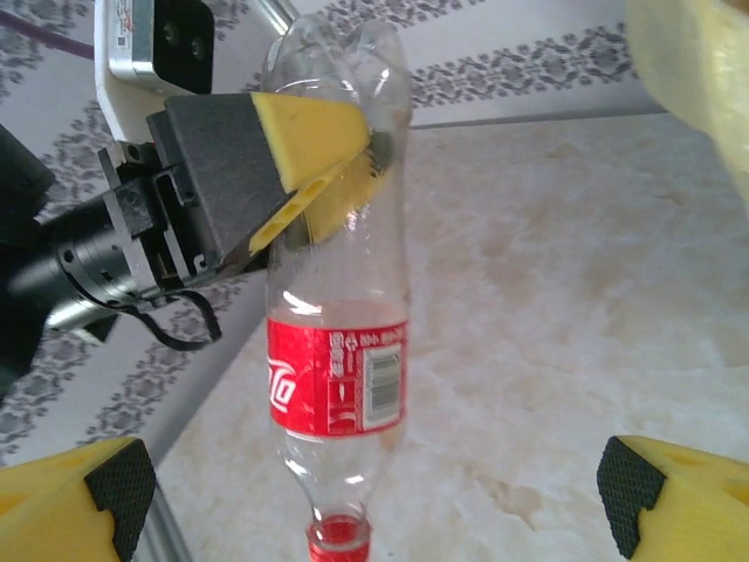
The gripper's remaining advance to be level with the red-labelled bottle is 4 inches.
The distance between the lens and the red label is 7 inches.
